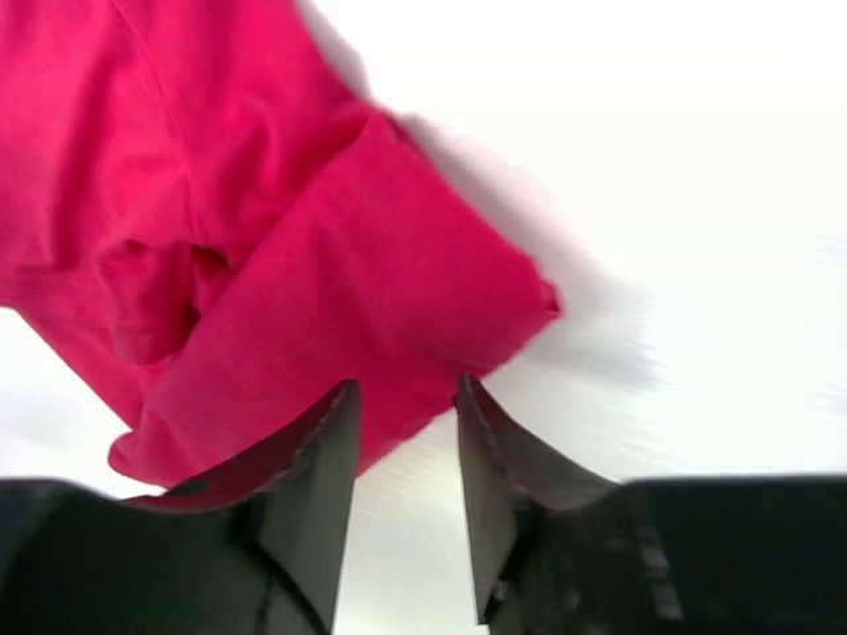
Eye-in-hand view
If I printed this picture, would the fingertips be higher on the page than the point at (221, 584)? Yes.
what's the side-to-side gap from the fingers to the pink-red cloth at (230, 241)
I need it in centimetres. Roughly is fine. I'd say 7cm left.
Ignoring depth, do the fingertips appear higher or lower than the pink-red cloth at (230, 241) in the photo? In the photo, the fingertips appear lower than the pink-red cloth at (230, 241).
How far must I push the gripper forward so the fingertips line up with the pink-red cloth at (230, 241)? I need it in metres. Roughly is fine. About 0.07m along the axis.
